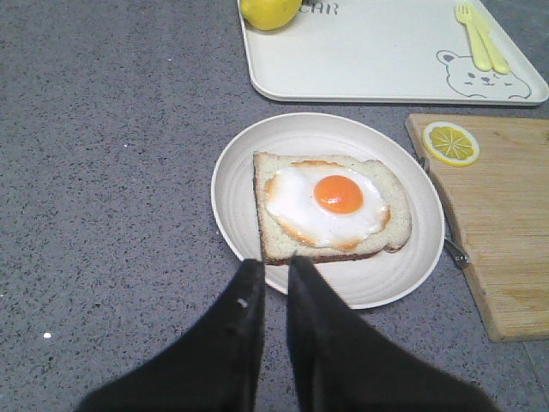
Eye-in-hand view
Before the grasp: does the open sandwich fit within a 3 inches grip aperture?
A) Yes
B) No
B
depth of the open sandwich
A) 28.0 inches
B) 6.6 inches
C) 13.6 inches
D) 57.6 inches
C
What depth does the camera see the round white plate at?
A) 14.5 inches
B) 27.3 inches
A
